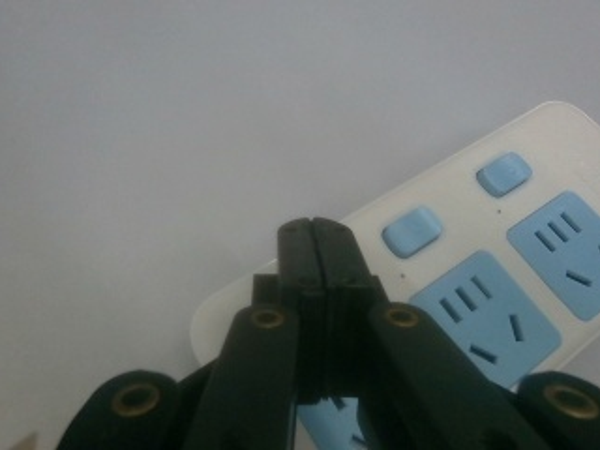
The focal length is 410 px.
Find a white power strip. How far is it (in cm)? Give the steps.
Location: (520, 240)
Edge pixels: (469, 146), (588, 344)
Apparent span = sqrt((588 - 469)**2 + (344 - 146)**2) = 231 px
Actual span ~ 7.2 cm
Distance = focal length * actual span / apparent span = 410 * 7.2 / 231 = 12.8 cm
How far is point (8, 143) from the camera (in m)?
0.168
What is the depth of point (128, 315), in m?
0.142
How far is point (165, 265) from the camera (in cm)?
15.1
